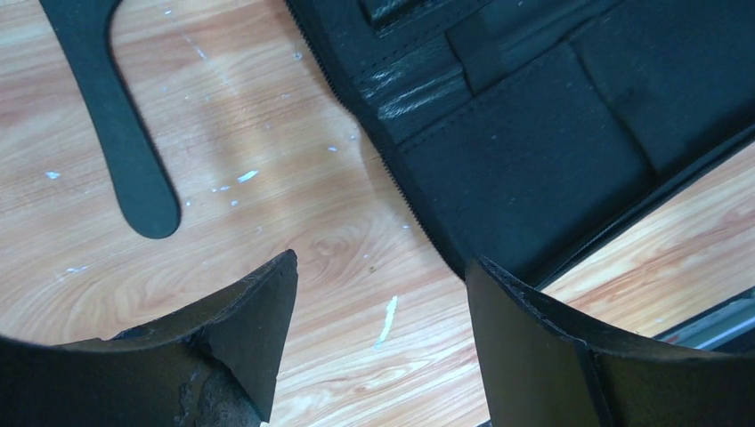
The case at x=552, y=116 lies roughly 10.3 cm from the fingertips.
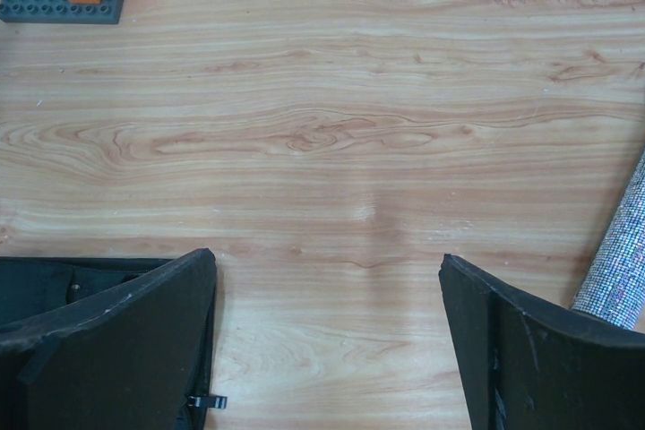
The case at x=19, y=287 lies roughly 32.7 cm from the fingertips.
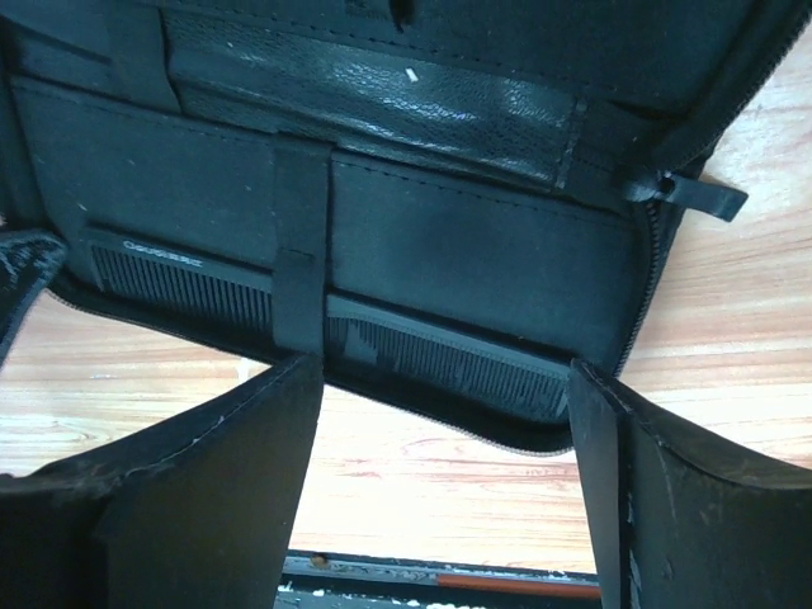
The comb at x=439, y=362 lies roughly 3.6 cm from the fingertips.
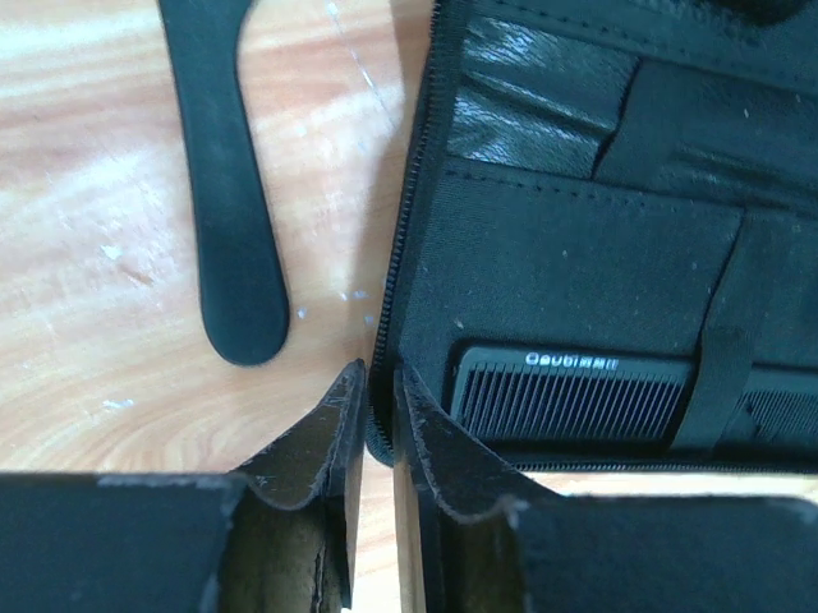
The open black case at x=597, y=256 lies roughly 6.9 cm from the fingertips.
